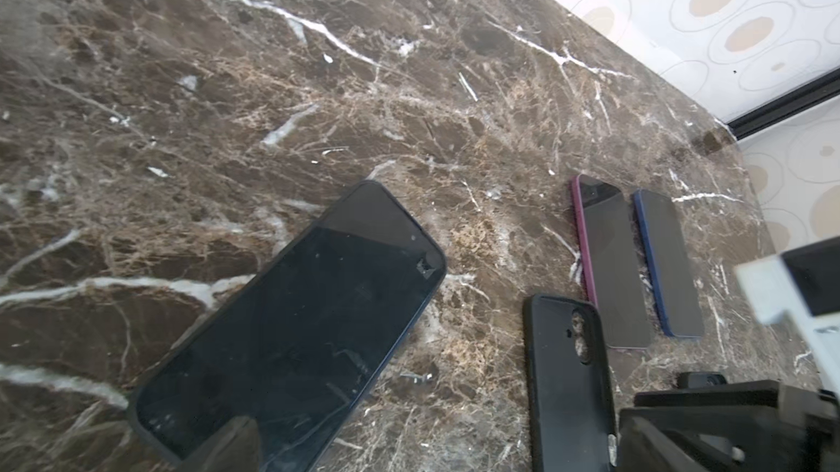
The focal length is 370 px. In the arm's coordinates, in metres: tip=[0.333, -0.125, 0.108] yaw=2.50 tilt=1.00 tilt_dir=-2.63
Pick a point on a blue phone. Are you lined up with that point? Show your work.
Blue phone: pixel (666, 263)
Going straight down, the gripper lands at: (325, 427)
Offset right in the image: about 0.338 m
Offset up in the image: about 0.132 m
Image right, in the arm's axes = (cos(yaw), sin(yaw)) = (cos(2.50), sin(2.50)) = (-0.801, 0.598)
Image up, in the arm's axes = (-sin(yaw), cos(yaw)) = (-0.598, -0.801)
Move = offset right * image right + offset up * image up = 0.338 * (-0.801, 0.598) + 0.132 * (-0.598, -0.801) = (-0.350, 0.096) m
New position = tip + move = (0.333, -0.125) + (-0.350, 0.096) = (-0.017, -0.029) m
Distance to move = sqrt((-0.350)^2 + 0.096^2) = 0.363 m
Lined up (within 0.02 m)? 0.363 >= 0.02, so no
